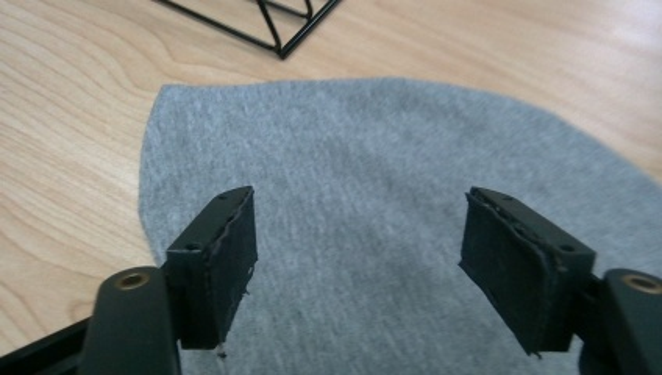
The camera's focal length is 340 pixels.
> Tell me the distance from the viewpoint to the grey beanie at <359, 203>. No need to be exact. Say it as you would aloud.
fourteen centimetres
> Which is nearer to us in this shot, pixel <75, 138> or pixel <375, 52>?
pixel <75, 138>
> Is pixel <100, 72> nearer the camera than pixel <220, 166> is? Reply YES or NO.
NO
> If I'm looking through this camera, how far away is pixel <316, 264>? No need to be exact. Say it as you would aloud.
thirteen centimetres
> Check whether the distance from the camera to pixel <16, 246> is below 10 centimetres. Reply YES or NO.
NO
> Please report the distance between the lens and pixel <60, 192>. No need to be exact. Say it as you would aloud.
fourteen centimetres
